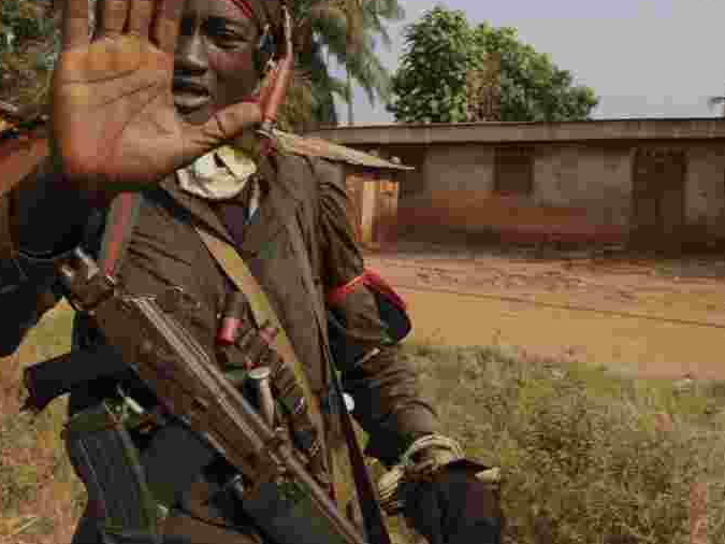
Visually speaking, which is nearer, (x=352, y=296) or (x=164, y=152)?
(x=164, y=152)

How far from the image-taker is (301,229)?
5.39ft

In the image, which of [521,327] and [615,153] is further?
[615,153]

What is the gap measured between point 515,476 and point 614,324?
632 centimetres

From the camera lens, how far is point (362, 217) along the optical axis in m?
19.3

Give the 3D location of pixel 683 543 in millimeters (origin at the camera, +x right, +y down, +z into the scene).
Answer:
(1202, 1015, 3254)

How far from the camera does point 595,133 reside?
18921 millimetres

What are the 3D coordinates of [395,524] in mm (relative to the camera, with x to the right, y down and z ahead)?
(143, 1092, 3715)

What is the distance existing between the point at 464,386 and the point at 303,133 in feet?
58.9

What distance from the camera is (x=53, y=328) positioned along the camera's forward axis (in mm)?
7125

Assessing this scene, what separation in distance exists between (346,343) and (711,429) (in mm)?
3684

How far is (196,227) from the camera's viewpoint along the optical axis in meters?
1.46

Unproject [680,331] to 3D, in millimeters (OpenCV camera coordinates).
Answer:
(3388, 634, 9225)

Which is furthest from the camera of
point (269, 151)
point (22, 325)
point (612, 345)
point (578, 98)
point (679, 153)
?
point (578, 98)

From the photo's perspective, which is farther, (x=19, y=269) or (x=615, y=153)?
(x=615, y=153)

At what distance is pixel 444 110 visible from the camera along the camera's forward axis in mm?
28308

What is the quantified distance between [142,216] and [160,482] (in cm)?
44

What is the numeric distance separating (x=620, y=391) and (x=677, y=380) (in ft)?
3.94

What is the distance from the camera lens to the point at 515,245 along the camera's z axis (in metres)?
20.3

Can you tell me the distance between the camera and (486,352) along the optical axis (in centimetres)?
710

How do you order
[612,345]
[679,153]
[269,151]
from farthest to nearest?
[679,153] → [612,345] → [269,151]

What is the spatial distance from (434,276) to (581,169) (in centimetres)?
674

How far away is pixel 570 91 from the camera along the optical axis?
1390 inches
